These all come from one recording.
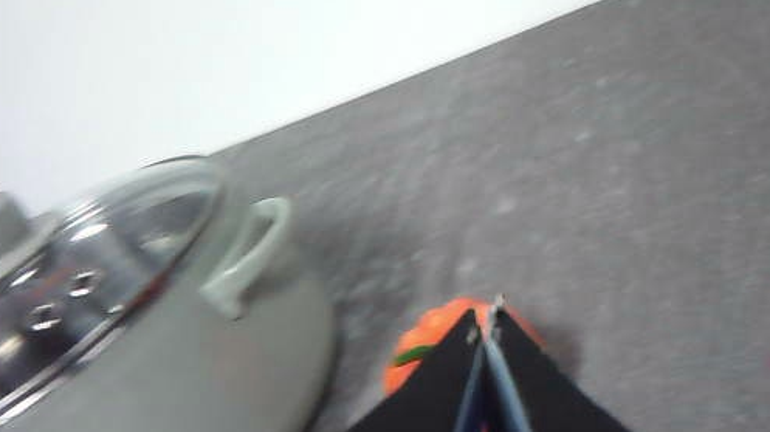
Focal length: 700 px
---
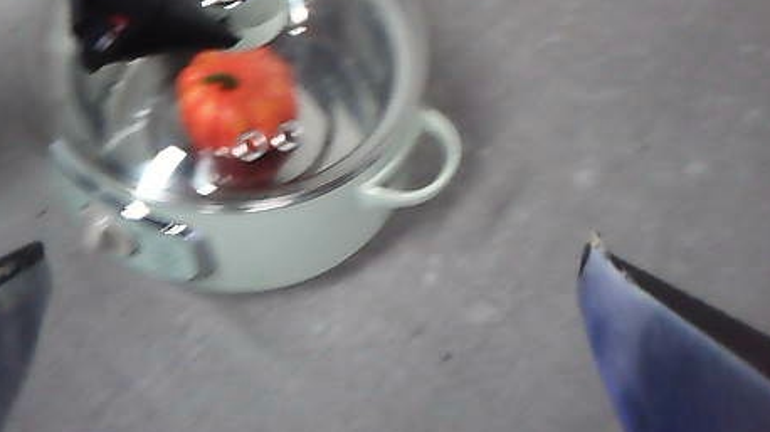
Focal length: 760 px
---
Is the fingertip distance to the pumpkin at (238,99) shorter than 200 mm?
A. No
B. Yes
A.
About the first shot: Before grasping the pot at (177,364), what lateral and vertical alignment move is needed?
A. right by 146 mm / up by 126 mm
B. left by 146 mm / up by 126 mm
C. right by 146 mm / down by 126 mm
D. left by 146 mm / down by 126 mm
D.
